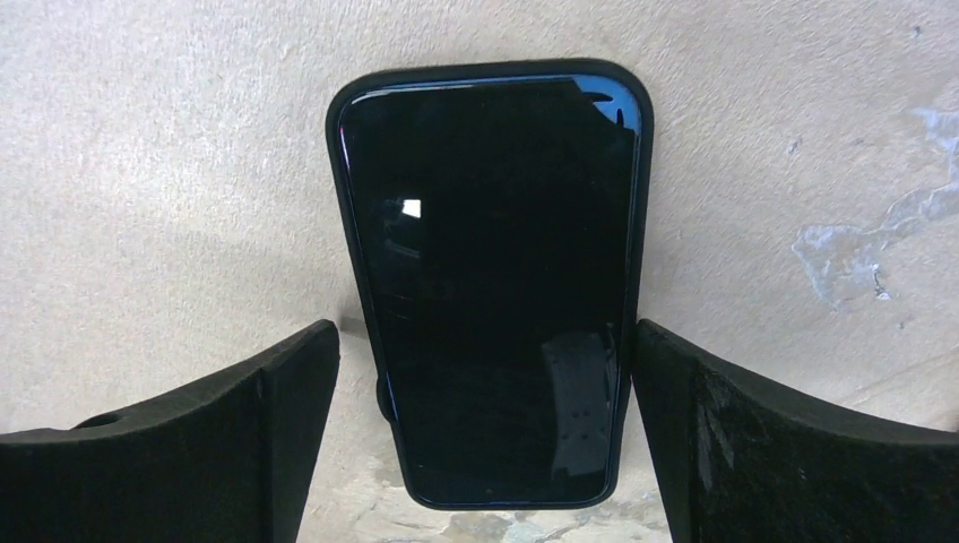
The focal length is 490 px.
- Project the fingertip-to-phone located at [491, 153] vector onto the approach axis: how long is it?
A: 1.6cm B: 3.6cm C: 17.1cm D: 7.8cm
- A
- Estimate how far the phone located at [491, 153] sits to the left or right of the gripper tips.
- right by 0.2cm
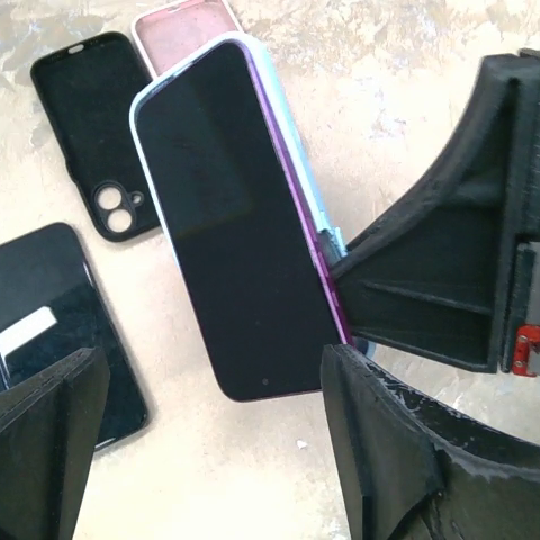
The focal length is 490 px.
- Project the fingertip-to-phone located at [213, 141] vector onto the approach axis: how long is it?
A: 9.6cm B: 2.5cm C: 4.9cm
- A
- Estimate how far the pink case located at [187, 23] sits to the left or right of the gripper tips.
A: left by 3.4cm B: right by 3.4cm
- A
